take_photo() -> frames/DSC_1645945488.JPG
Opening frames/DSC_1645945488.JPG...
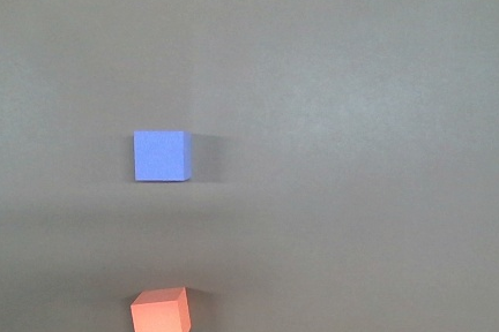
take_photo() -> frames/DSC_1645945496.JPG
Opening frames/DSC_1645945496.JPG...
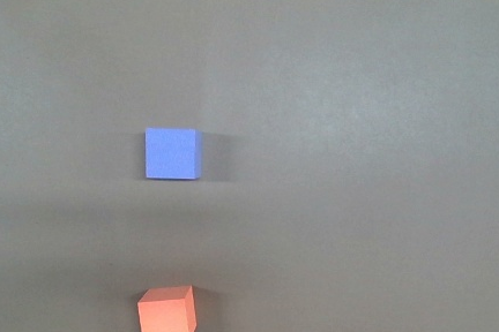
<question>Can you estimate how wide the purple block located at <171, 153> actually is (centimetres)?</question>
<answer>6.8</answer>
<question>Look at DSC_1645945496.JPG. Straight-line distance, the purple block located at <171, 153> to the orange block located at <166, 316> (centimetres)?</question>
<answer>20.9</answer>
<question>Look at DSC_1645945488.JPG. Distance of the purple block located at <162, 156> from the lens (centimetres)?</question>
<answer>54.1</answer>
